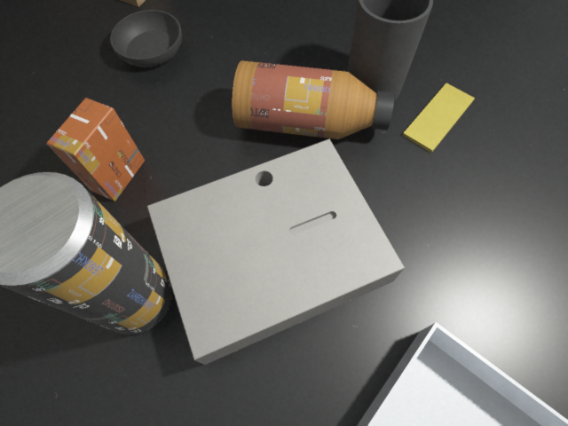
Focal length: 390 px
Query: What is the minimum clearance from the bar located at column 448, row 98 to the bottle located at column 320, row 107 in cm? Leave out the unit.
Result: 1.9
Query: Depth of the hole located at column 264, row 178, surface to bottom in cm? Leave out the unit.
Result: 1.9
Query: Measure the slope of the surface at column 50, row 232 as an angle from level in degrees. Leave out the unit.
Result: 0
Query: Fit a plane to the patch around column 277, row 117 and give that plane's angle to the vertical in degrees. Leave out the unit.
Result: 17
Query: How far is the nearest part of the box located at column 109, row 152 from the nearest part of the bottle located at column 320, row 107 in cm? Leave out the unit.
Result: 8.1
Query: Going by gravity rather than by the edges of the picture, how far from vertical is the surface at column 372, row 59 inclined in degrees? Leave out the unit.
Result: 1
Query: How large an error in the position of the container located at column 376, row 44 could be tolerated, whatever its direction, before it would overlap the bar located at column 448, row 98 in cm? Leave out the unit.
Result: 2.7
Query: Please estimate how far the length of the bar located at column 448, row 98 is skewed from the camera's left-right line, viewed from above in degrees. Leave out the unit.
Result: 50
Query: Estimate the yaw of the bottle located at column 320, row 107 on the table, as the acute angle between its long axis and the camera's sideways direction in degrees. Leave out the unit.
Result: 9
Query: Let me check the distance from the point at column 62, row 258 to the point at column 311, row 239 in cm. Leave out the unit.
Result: 15.3
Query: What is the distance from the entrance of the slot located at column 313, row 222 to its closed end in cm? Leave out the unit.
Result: 0.4
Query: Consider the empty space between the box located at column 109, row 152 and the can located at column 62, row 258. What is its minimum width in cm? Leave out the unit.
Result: 5.8
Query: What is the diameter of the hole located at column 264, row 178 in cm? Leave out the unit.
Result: 1.3
